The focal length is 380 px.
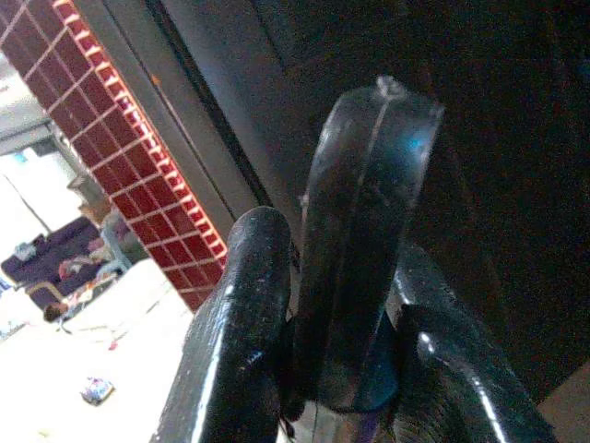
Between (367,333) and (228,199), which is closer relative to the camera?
(367,333)

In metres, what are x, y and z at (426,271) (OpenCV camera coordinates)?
(0.025, 0.010, 0.073)

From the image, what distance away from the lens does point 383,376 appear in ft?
0.21

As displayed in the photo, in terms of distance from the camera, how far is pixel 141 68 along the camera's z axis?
1.756 feet

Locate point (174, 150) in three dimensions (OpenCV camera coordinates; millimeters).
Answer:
(-187, -108, 572)

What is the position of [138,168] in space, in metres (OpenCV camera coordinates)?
(-0.248, -0.083, 0.585)

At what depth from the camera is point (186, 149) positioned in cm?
58.5

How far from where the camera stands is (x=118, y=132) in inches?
22.00

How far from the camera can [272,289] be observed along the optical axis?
6.5 centimetres

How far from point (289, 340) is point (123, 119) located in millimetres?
563

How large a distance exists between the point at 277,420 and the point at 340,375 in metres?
0.01

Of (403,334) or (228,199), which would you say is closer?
(403,334)

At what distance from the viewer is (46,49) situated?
1.702ft

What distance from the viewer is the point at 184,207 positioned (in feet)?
1.95

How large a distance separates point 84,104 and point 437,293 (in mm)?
618

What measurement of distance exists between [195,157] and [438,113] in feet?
1.89

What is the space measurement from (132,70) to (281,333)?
567mm

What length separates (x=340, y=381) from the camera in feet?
0.20

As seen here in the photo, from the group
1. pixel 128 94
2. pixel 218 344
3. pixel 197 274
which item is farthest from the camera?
pixel 197 274

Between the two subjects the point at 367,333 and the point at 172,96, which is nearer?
the point at 367,333

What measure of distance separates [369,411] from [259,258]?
0.107 ft

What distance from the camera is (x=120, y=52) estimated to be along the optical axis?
515 millimetres

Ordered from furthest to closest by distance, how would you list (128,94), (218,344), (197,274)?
(197,274), (128,94), (218,344)
